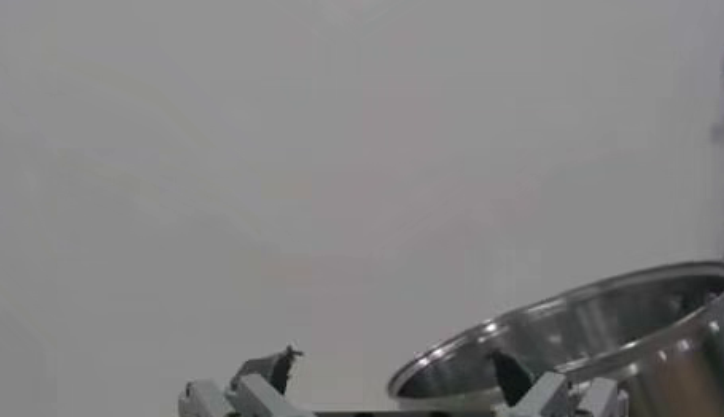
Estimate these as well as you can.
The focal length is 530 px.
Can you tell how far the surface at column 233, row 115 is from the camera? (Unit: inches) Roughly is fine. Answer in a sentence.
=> The distance from the camera to the surface at column 233, row 115 is 29 inches.
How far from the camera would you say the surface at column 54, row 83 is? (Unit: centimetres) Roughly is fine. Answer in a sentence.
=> Seen from the camera, the surface at column 54, row 83 lies at a depth of 69 centimetres.
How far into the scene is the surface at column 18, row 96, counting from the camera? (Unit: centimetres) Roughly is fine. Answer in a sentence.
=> The distance from the camera to the surface at column 18, row 96 is 68 centimetres.
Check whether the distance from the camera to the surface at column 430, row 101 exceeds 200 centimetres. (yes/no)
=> no
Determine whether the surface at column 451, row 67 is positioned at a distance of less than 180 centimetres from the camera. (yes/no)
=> yes
